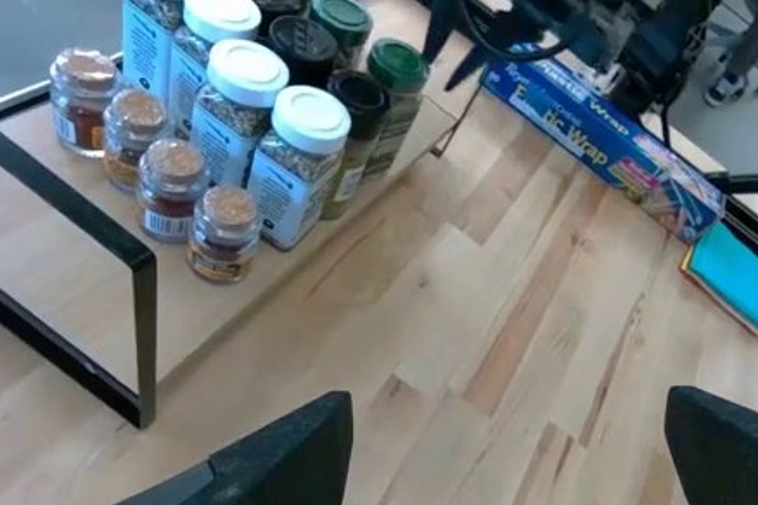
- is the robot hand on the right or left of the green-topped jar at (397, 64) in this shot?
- right
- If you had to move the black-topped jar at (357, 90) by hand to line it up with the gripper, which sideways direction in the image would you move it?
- right
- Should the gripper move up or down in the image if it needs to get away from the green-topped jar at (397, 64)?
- down
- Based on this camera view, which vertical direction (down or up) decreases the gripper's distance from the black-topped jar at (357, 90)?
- up
